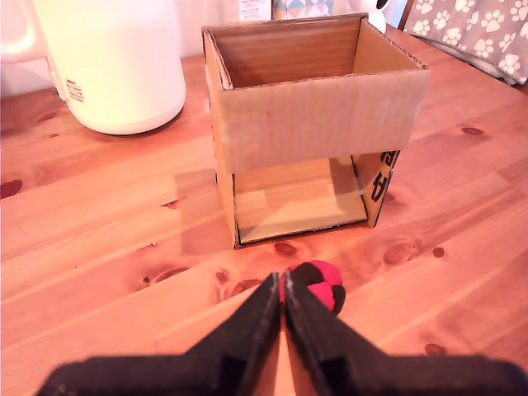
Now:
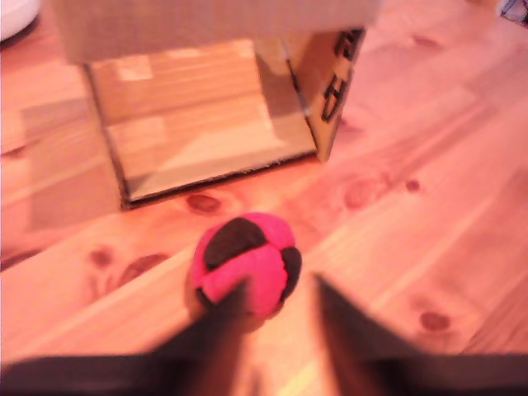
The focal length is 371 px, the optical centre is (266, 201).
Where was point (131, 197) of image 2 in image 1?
[241, 241]
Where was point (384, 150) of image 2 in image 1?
[420, 222]
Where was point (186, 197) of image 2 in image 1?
[274, 243]
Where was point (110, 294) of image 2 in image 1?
[227, 299]
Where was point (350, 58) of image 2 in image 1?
[389, 164]
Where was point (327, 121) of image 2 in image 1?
[375, 200]
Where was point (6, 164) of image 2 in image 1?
[166, 211]
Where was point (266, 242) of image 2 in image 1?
[323, 280]
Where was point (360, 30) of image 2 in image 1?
[395, 151]
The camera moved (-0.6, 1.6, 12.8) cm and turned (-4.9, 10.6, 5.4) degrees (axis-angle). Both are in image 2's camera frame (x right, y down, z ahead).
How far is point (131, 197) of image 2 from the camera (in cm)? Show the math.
In image 1: (241, 241)
Lens distortion: small
Without the rotation = (241, 241) rotated by (4.9, -10.6, -5.4) degrees = (173, 215)
Disparity in x = 173 - 131 = 42 px
Pixels from centre = 173 - 266 = -93 px
Depth = (focal length * move right - pixels from centre * move ahead) / disparity = (371 * (-0.6) - (-93) * 12.8) / 42 = (-222.6 - (-1190.4)) / 42 = 967.8 / 42 = 23.0 cm
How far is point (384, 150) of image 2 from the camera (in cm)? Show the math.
In image 1: (420, 222)
Lens distortion: small
Without the rotation = (420, 222) rotated by (4.9, -10.6, -5.4) degrees = (344, 179)
Disparity in x = 344 - 384 = -40 px
Pixels from centre = 344 - 266 = 78 px
Depth = (focal length * move right - pixels from centre * move ahead) / disparity = (371 * (-0.6) - 78 * 12.8) / (-40) = (-222.6 - 998.4) / (-40) = -1221 / (-40) = 30.5 cm
